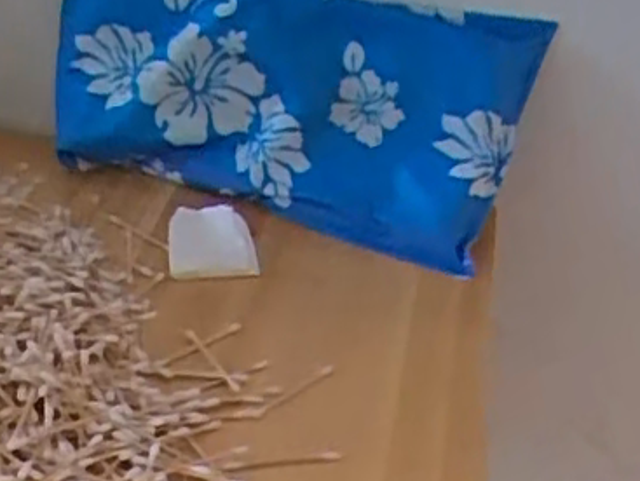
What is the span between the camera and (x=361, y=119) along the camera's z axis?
0.708 meters

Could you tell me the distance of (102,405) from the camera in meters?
0.564

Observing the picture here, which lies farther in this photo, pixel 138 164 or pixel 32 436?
pixel 138 164

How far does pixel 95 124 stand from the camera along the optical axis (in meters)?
0.718

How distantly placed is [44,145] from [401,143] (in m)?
0.296

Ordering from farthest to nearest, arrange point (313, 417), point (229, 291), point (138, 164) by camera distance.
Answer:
1. point (138, 164)
2. point (229, 291)
3. point (313, 417)

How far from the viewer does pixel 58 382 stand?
56.3 centimetres

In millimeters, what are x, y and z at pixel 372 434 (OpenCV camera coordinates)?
(32, 118, 600)

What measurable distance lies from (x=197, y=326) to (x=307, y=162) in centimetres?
15.6

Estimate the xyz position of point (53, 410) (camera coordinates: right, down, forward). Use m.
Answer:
(-0.152, 0.097, 0.553)

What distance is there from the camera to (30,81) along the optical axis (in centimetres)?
82.7

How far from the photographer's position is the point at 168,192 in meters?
0.738

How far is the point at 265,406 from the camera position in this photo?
596mm

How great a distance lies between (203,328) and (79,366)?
0.090 m

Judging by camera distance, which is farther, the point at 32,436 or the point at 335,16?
the point at 335,16

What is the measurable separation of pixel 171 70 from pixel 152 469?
28.9cm

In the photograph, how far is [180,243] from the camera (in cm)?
67.8

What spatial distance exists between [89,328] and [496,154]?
1.028 feet

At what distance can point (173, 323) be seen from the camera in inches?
24.90

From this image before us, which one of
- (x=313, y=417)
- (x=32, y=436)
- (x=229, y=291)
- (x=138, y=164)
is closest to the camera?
(x=32, y=436)

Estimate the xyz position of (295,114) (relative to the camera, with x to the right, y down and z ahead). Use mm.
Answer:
(-18, -91, 706)

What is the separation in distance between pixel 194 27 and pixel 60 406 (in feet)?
0.909

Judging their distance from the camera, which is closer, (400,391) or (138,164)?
(400,391)
